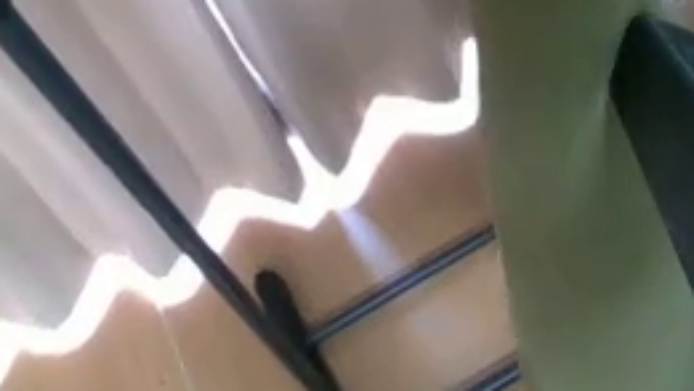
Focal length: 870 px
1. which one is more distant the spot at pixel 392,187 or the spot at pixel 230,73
spot at pixel 392,187
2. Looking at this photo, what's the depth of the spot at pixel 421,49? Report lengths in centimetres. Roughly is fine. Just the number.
104
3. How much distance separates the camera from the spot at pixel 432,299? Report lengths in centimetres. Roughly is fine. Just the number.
109
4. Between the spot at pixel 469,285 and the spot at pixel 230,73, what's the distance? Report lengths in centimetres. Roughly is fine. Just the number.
40
